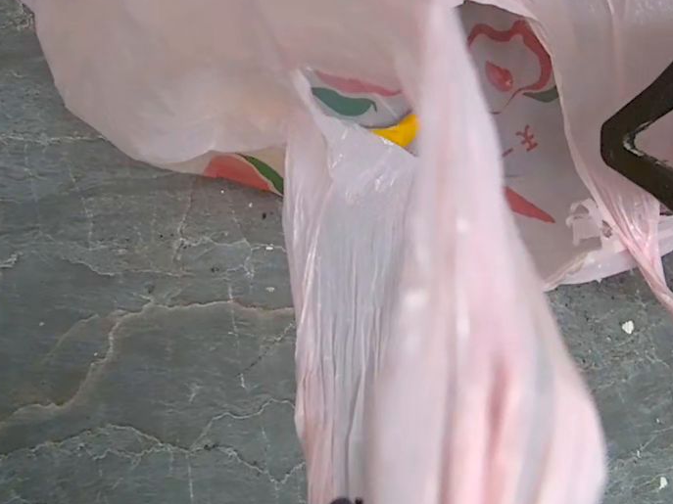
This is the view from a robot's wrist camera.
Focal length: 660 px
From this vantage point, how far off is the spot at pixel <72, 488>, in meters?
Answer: Around 0.271 m
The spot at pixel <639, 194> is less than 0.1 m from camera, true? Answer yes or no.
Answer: No
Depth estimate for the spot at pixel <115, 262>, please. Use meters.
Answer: Around 0.300 m
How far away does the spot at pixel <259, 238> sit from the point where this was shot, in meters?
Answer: Around 0.320 m
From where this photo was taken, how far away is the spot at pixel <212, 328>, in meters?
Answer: Around 0.302 m
